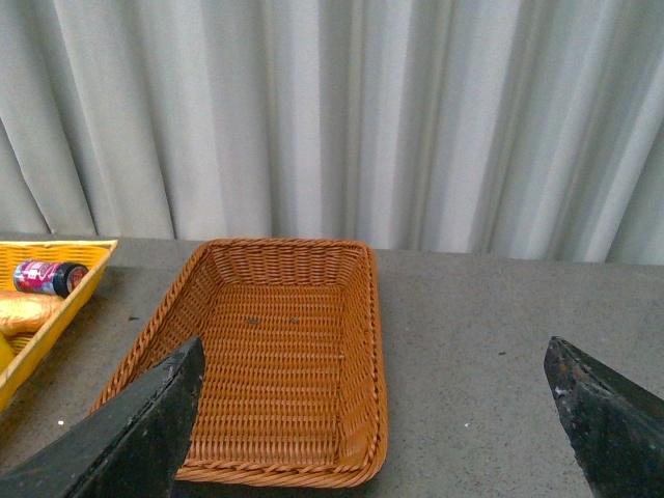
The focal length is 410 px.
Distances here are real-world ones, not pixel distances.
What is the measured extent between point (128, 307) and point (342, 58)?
18.22 inches

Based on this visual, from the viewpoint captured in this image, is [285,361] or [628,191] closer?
[285,361]

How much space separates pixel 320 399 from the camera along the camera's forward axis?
413 millimetres

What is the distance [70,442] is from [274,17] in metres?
0.610

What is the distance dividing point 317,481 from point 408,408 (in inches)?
6.20

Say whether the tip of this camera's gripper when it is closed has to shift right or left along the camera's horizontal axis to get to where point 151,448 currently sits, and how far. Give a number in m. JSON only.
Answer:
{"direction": "left", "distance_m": 0.042}

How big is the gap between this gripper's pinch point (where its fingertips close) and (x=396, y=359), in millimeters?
399

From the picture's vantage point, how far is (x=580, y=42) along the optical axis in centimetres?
54.2

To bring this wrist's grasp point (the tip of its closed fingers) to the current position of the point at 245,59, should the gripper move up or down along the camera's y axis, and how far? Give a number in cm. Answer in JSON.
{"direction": "up", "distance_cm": 29.5}

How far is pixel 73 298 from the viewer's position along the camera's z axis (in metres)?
0.489

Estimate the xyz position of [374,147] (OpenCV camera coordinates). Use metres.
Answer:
(0.066, -0.168, 0.654)

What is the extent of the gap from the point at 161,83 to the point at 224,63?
0.117 metres

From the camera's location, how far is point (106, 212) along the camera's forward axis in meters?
0.718

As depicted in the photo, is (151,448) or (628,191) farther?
(628,191)

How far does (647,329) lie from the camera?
534 mm

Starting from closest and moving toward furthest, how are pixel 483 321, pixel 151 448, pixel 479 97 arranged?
pixel 151 448 < pixel 483 321 < pixel 479 97

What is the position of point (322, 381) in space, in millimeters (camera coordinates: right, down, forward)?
(-11, 134, 434)

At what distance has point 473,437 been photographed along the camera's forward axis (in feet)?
1.290

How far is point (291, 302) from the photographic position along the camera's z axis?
0.552 m

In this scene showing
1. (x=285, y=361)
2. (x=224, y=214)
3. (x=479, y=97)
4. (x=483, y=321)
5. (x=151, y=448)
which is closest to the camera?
(x=151, y=448)

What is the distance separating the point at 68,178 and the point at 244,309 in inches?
15.91

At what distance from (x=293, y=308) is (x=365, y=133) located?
0.303m

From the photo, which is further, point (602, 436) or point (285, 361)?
point (285, 361)

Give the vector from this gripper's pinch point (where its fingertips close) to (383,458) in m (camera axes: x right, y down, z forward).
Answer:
(0.030, 0.129, 0.205)

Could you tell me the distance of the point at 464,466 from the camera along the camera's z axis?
0.368 m

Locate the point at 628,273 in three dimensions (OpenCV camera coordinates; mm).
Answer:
(475, 31, 657)

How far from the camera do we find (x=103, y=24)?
0.545m
